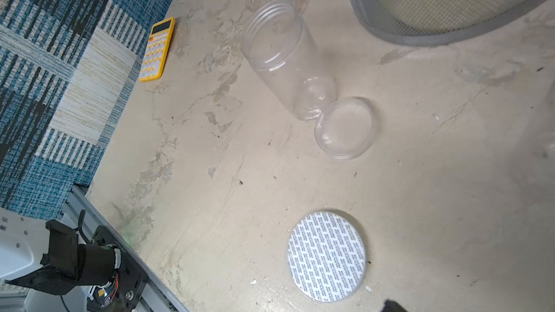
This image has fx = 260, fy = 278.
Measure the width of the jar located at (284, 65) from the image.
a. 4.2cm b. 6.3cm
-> b
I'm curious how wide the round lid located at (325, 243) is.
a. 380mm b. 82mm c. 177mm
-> b
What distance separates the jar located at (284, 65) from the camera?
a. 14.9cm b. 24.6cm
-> b
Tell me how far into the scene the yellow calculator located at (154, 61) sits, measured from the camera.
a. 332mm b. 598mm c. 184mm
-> b
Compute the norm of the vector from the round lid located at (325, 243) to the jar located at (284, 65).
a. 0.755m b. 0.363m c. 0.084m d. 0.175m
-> d
